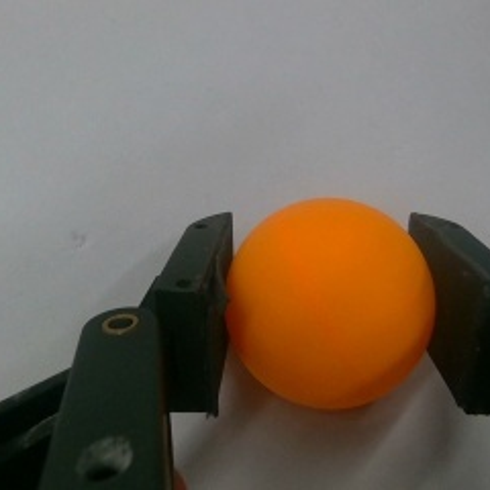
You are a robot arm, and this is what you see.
From this photo, how wide is the small round orange plastic ball seen at x=331, y=290?
approximately 1.3 inches

How far is the small round orange plastic ball seen at x=331, y=290 from where the picture was taken?
approximately 2.6 inches

